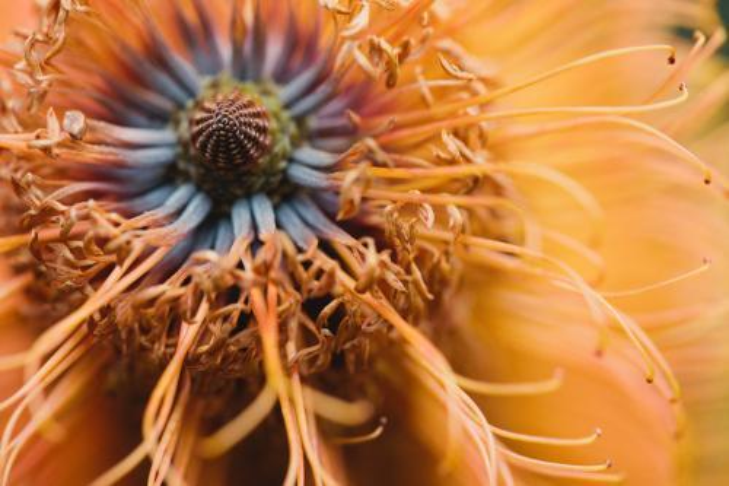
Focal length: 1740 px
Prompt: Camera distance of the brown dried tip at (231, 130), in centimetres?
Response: about 16.3 centimetres

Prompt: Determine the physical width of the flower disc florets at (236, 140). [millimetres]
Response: about 12 millimetres

